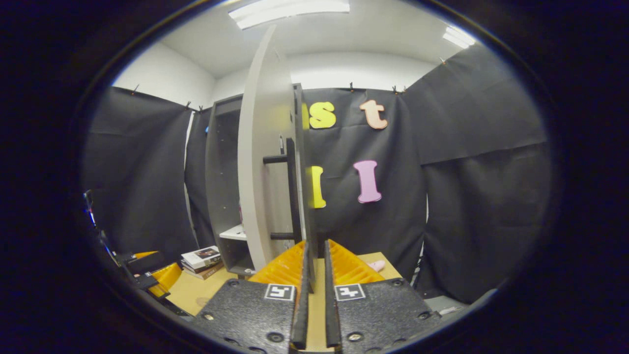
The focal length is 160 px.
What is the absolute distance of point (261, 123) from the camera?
151 mm

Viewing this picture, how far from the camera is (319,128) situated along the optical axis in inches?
38.97

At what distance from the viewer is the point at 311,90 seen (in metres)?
0.993

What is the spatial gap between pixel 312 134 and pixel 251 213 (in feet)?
3.079

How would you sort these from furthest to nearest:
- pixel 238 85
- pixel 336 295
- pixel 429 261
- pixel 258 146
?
pixel 238 85
pixel 429 261
pixel 258 146
pixel 336 295

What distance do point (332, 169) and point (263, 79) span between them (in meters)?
0.850

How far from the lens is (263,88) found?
0.149m

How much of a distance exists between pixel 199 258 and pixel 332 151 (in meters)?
1.073

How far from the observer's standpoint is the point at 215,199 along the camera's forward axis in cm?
52.2

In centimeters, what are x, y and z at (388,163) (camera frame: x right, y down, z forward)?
(46.4, -12.5, 92.2)

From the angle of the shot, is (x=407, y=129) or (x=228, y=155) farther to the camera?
(x=407, y=129)

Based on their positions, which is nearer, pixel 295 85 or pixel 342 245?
pixel 295 85

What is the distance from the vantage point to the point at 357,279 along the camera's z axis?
7.5 centimetres

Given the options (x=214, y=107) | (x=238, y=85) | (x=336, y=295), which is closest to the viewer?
(x=336, y=295)

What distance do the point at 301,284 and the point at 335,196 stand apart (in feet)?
2.947

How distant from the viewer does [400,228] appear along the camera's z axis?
89.2 centimetres

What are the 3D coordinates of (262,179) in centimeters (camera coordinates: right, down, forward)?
(-5.2, -0.2, 14.9)

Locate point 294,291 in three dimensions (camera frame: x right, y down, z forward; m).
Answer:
(-0.011, 0.065, 0.062)

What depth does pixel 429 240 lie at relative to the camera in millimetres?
802

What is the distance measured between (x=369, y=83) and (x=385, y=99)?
24.7 centimetres

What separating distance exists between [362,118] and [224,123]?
842 mm

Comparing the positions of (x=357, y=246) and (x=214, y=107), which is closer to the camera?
(x=214, y=107)

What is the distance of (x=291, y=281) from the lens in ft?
0.250
